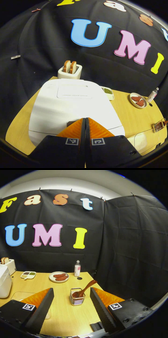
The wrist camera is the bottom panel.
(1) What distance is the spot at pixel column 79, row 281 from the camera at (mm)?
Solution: It's roughly 654 mm from the lens.
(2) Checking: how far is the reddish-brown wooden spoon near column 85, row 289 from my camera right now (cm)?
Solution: Somewhere near 36.5 cm.
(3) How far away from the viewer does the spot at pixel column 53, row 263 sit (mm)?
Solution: Maybe 846 mm.
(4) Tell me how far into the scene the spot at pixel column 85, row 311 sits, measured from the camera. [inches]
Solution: It's 12.1 in away.
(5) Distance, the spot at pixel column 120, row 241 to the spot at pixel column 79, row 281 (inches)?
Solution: Straight line: 29.3 in.
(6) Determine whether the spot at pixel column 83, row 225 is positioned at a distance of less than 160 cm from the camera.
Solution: Yes.
